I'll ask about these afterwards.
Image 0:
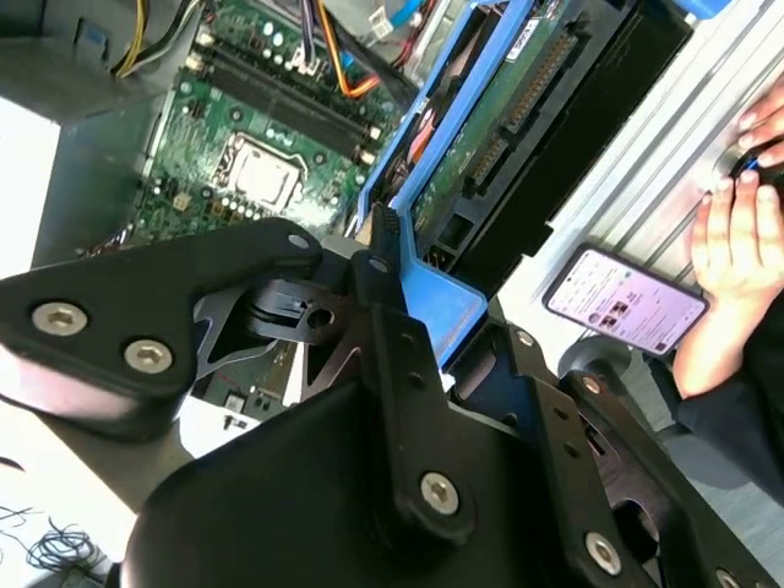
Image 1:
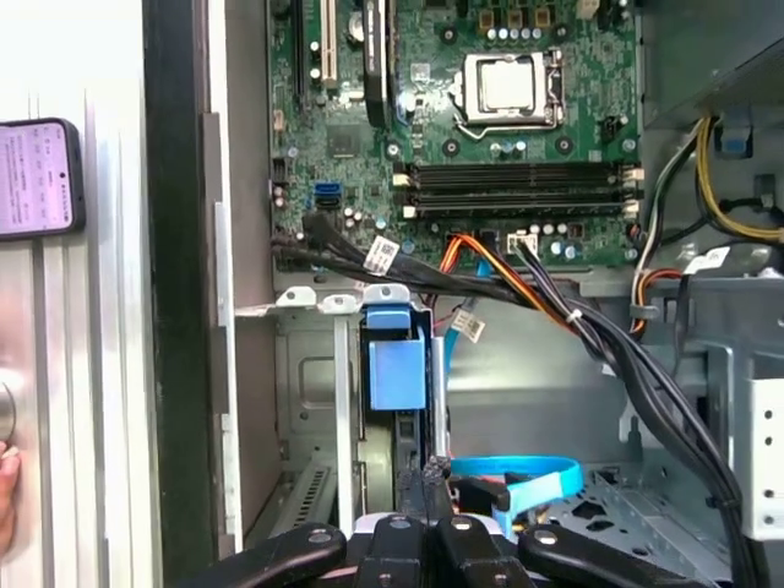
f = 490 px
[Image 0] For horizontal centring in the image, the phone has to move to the left.
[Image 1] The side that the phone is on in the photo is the left.
